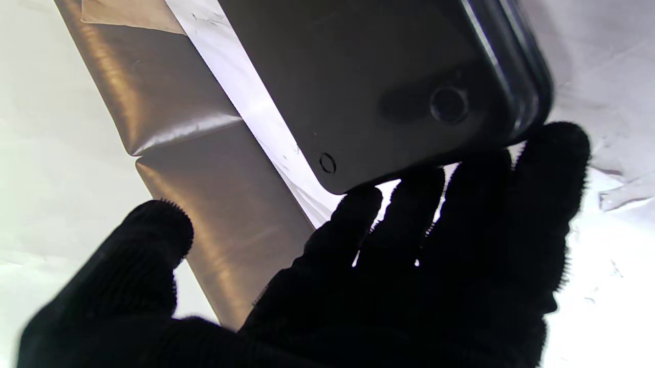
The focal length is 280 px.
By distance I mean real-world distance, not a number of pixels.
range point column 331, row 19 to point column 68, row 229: 41.2cm
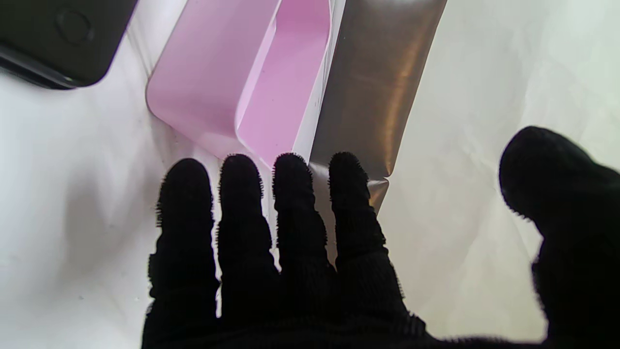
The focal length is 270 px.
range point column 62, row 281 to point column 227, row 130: 11.5cm
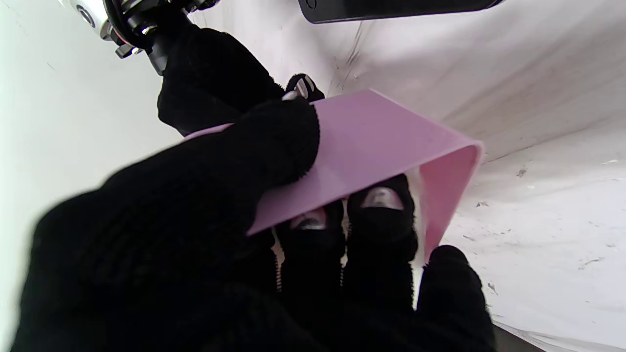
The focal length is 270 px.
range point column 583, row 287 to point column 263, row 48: 43.4cm
